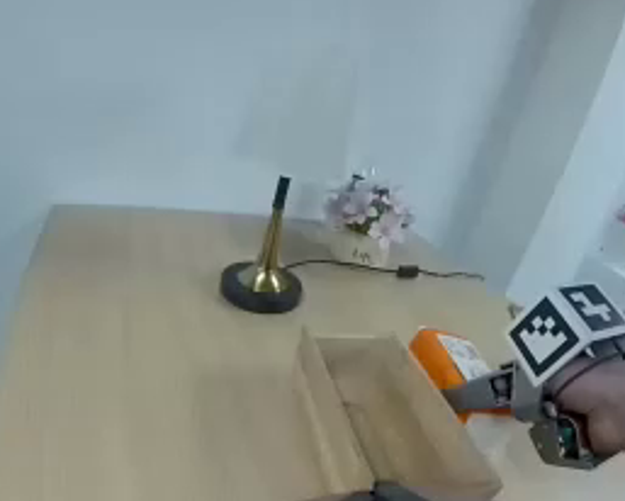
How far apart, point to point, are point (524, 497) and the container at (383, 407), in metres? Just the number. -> 0.197
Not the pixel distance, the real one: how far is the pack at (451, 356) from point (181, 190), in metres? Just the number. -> 0.694
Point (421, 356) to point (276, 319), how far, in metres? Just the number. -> 0.222
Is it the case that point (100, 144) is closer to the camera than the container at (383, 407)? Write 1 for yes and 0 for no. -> 0
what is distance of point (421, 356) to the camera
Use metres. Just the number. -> 0.430
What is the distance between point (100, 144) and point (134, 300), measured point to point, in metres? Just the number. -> 0.421
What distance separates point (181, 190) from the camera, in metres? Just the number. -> 0.845
